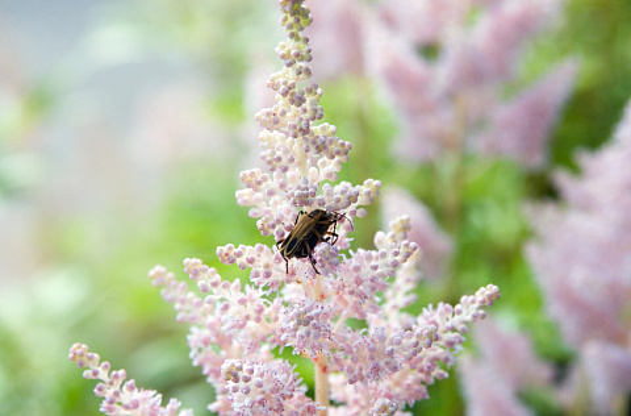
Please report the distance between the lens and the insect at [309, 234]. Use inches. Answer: The depth is 6.7in.
